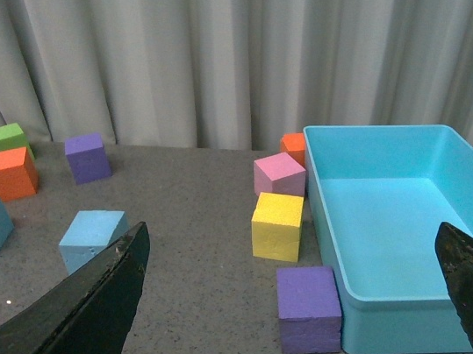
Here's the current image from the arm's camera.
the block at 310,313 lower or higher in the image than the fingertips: lower
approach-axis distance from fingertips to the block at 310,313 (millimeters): 130
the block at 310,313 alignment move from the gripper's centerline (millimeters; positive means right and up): [+41, -222]
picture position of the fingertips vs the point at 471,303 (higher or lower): higher
